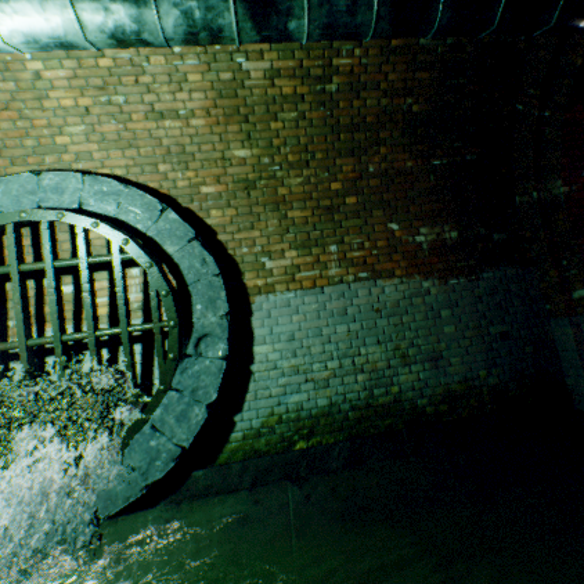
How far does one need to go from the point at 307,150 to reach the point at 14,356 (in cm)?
371

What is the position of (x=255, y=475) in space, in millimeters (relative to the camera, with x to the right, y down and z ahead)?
(-328, 1786, 4758)

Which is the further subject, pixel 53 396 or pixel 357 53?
pixel 53 396

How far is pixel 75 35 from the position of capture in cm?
297

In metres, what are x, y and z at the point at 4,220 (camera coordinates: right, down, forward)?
(-2.65, -0.70, 4.46)

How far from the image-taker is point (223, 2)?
111 inches

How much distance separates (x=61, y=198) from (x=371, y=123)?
339 centimetres

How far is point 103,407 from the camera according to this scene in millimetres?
4734

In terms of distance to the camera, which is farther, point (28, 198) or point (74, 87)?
point (28, 198)

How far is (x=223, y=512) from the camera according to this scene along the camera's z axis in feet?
14.6

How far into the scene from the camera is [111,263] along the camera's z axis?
5102mm

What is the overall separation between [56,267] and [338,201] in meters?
2.98

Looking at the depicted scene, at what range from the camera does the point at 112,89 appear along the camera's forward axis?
4459 mm

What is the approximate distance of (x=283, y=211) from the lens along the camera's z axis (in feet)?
16.9

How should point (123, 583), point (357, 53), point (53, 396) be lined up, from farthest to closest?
1. point (53, 396)
2. point (357, 53)
3. point (123, 583)

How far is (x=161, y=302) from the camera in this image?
4.78 meters

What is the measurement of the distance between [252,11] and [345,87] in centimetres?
196

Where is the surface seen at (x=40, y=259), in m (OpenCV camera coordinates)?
(-2.63, -0.38, 5.09)

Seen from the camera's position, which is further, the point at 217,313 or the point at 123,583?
the point at 217,313

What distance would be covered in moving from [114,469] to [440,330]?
3.57 meters

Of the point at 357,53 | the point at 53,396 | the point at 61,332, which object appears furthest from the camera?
the point at 53,396

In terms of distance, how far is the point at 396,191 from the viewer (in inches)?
203

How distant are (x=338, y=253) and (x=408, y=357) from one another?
1.43 m
